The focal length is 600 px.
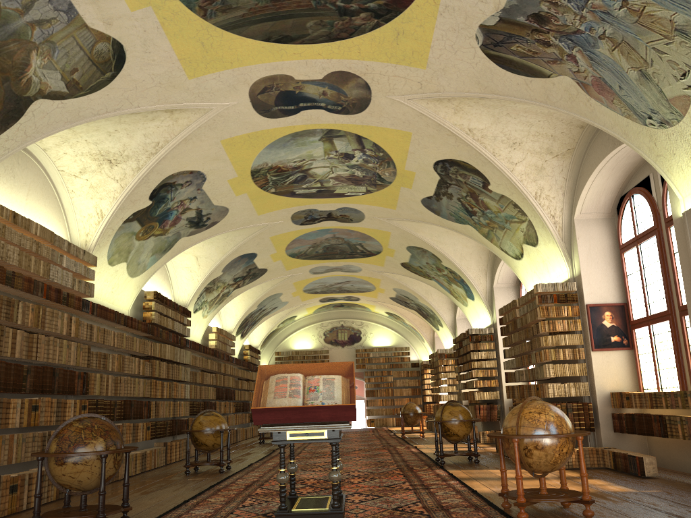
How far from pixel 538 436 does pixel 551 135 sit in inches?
284

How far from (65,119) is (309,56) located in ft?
14.1

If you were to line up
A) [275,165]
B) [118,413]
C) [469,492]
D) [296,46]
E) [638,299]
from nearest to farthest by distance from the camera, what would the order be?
[469,492] < [296,46] < [638,299] < [118,413] < [275,165]

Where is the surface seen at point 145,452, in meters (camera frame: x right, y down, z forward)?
(-4.88, 4.43, 14.60)

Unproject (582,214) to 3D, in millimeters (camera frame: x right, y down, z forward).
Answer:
(5226, -1237, 13182)

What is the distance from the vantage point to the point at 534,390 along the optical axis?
13542 millimetres

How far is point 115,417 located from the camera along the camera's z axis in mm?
13871

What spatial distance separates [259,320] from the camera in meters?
32.2

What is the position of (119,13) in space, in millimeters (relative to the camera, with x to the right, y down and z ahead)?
(-3261, -3705, 8617)

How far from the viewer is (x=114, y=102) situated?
10.4 metres

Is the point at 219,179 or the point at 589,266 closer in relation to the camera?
the point at 589,266

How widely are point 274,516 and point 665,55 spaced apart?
306 inches

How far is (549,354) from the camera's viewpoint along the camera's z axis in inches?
496

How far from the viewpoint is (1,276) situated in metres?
9.59

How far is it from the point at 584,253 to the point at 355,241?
10.8 meters

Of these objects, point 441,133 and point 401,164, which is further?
point 401,164

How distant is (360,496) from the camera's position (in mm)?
9327

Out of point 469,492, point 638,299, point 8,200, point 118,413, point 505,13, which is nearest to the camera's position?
point 505,13

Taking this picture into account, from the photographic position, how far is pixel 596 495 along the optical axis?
8.72m

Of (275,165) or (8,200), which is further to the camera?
(275,165)

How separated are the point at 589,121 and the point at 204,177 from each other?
8805 mm

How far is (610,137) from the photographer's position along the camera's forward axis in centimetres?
1126

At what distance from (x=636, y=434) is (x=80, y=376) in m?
11.0
